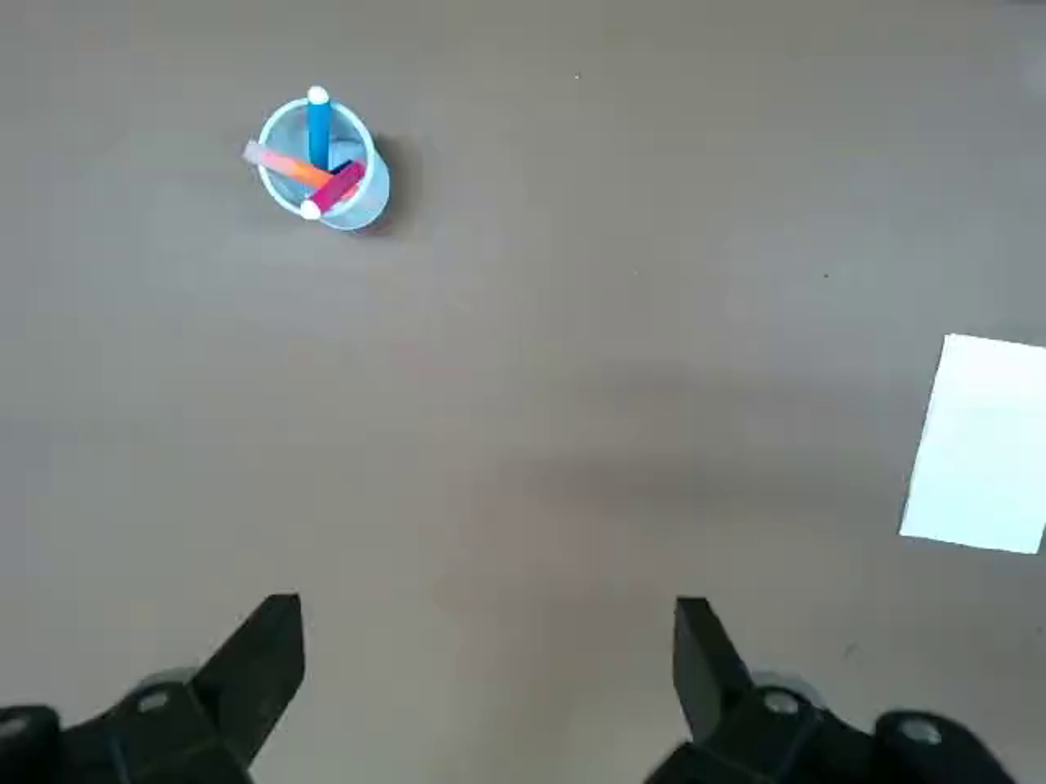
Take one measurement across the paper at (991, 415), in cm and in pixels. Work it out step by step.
True size ≈ 21.4 cm
Edges: (970, 544), (1004, 341)
Size in pixels = √((1004 − 970)² + (544 − 341)²) = 206 px
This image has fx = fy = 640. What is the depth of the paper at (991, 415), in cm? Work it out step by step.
Depth = focal length × true size / size in pixels = 640 × 21.4 / 206 = 66.5 cm
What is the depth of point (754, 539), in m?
0.656
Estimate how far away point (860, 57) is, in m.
0.584
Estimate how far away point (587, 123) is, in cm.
58.9
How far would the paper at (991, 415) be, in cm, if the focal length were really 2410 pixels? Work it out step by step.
Depth = focal length × true size / size in pixels = 2410 × 21.4 / 206 = 250.4 cm
